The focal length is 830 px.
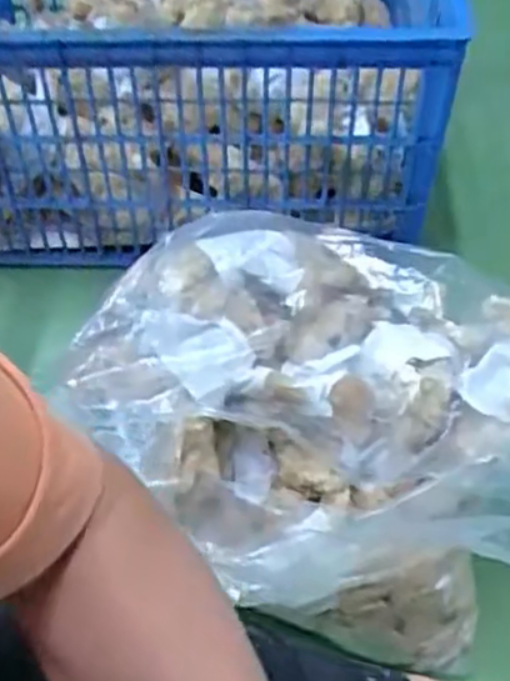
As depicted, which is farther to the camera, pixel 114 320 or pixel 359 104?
pixel 359 104

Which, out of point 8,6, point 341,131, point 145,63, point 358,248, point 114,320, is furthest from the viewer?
point 8,6

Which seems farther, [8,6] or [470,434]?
[8,6]

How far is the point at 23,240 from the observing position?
4.416 feet

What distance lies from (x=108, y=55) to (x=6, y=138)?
0.222 metres

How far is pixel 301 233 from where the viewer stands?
1.000 metres

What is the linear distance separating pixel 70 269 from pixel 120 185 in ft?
0.653

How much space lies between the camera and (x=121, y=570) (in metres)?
0.370

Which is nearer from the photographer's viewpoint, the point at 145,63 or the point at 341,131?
the point at 145,63

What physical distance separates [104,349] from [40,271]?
0.565 m

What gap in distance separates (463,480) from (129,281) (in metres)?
0.395

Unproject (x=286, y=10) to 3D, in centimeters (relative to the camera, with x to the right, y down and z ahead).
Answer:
(4.7, -48.6, 121.2)

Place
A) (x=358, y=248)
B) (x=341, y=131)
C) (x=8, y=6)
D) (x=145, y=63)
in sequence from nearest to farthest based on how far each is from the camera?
(x=358, y=248) < (x=145, y=63) < (x=341, y=131) < (x=8, y=6)

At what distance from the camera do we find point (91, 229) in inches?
50.93

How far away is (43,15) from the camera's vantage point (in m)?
1.503

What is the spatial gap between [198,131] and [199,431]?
50.8 cm

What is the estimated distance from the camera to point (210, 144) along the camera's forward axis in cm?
120.0

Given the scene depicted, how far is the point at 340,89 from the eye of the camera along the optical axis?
114.2 centimetres

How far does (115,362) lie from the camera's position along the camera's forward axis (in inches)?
34.33

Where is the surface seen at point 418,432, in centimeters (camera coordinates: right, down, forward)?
(17.4, 9.8, 88.7)

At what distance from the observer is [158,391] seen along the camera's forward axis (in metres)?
0.877

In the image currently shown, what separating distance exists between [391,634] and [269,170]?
2.301 feet

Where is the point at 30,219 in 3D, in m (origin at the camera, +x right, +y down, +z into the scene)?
(-0.357, -0.193, 1.311)
